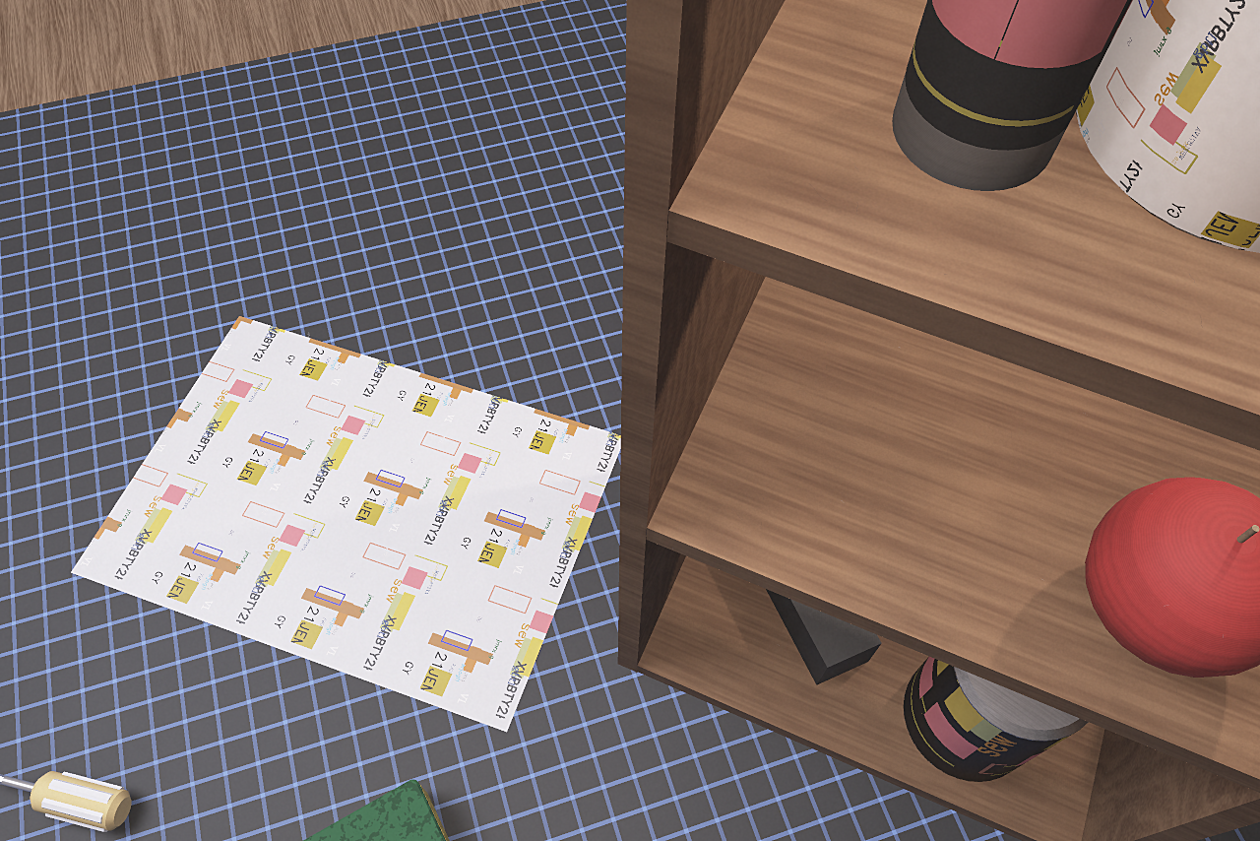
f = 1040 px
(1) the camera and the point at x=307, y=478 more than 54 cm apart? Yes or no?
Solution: yes
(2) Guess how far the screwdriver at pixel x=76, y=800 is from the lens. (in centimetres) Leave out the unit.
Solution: 56.9
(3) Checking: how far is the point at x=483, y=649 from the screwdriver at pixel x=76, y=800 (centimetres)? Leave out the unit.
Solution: 23.4
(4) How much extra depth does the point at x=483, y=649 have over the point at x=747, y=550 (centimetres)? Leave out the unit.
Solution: 19.6
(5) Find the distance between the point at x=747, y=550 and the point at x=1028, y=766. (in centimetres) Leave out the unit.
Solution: 27.5
